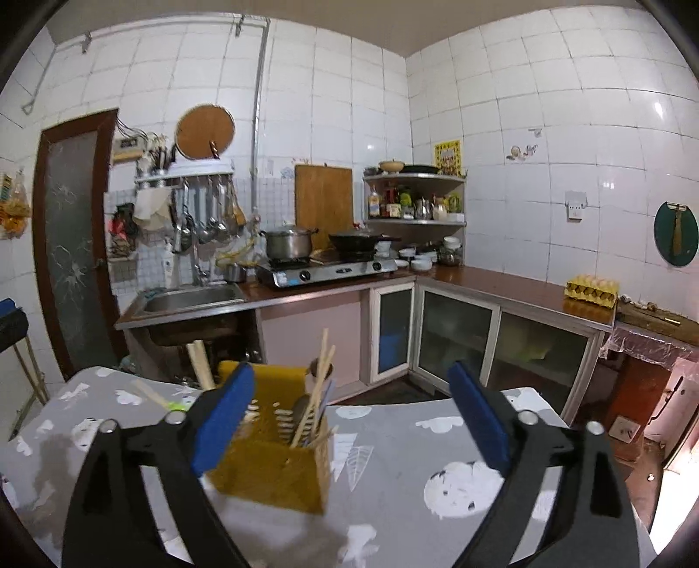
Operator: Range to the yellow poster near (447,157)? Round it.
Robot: 1.8 m.
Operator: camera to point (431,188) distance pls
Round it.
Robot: 1.9 m.
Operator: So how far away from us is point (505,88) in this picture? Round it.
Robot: 1.2 m.
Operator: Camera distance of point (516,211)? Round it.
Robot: 1.4 m.
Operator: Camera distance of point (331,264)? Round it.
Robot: 1.3 m.
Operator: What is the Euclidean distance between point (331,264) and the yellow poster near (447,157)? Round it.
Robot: 1.3 m.
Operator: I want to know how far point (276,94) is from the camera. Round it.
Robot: 1.4 m.
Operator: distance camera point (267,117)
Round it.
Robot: 1.4 m.
